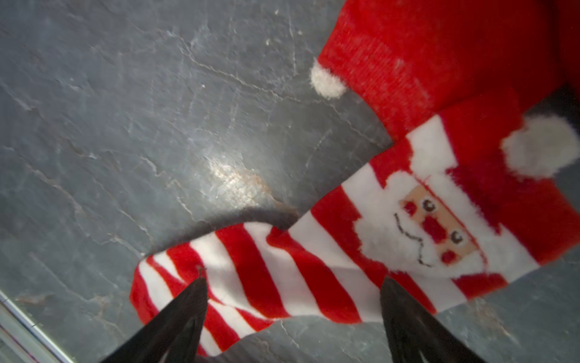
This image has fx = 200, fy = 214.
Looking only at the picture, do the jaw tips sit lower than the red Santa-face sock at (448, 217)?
Yes.

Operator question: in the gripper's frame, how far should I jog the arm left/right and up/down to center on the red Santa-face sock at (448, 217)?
Right: 0.066m, up: 0.035m.

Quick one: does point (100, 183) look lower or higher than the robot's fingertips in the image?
Higher.

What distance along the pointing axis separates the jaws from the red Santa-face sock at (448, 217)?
Approx. 0.008m.

